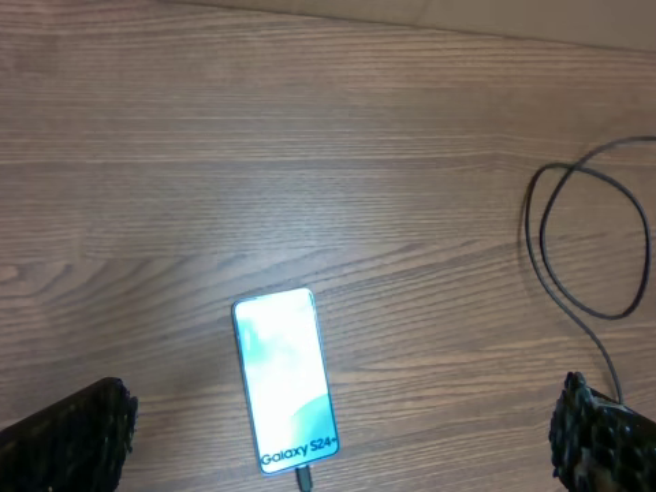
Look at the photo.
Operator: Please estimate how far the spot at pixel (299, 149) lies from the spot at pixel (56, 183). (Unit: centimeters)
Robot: 22.2 cm
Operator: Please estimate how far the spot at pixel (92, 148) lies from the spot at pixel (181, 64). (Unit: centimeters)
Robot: 11.7 cm
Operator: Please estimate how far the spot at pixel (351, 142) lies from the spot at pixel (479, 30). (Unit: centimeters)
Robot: 23.0 cm
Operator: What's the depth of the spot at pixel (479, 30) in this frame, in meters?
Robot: 0.534 m
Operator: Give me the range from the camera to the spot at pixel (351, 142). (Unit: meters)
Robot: 0.474 m
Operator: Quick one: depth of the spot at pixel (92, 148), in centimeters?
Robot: 40.9 cm
